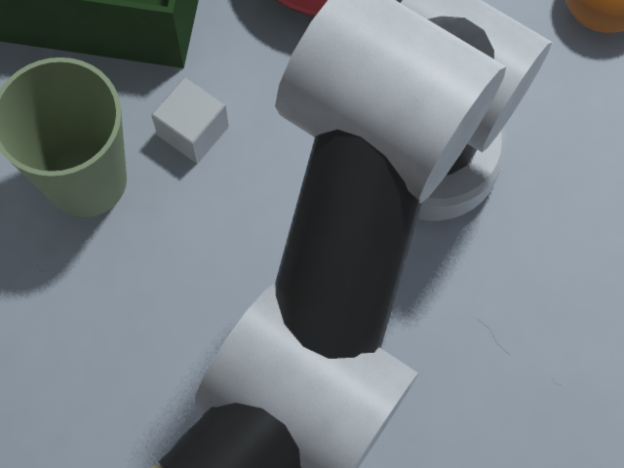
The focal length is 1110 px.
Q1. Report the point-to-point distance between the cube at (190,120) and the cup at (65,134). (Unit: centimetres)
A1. 8.4 cm

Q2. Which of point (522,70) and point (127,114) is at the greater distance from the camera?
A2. Point (127,114)

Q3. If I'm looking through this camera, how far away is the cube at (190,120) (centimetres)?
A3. 72.2 cm

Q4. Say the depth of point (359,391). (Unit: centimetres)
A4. 47.9 cm

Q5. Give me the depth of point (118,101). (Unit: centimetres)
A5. 65.2 cm

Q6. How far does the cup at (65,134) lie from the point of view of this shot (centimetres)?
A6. 73.1 cm

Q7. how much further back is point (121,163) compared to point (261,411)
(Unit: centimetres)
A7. 21.3 cm

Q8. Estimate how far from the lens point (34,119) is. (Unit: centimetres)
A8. 69.7 cm

